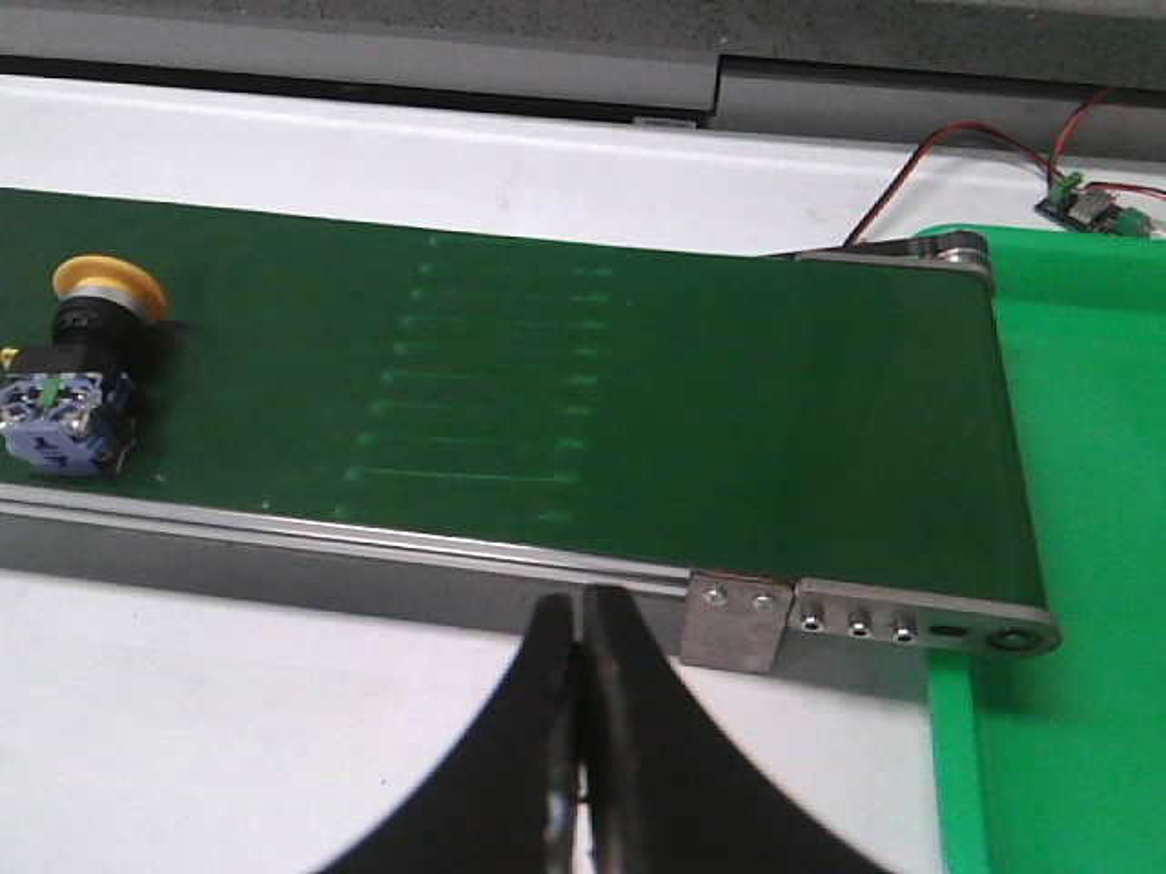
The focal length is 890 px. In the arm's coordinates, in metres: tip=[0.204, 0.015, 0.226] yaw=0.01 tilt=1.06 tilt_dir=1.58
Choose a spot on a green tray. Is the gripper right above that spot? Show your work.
Green tray: at (1050, 745)
Where the gripper would land: below the picture
Error right in the picture ≈ 0.156 m
Error up in the picture ≈ 0.062 m
Picture right, in the arm's axes = (cos(yaw), sin(yaw)) = (cos(0.01), sin(0.01)) = (1.000, 0.010)
Picture up, in the arm's axes = (-sin(yaw), cos(yaw)) = (-0.010, 1.000)
Move = error right × picture right + error up × picture up = 0.156 × (1.000, 0.010) + 0.062 × (-0.010, 1.000) = (0.155, 0.064) m
Target = tip + move = (0.204, 0.015) + (0.155, 0.064) = (0.359, 0.079) m
Distance to move = √(0.155² + 0.064²) = 0.168 m
Lined up (within 0.02 m)? 0.168 ≥ 0.02, so no
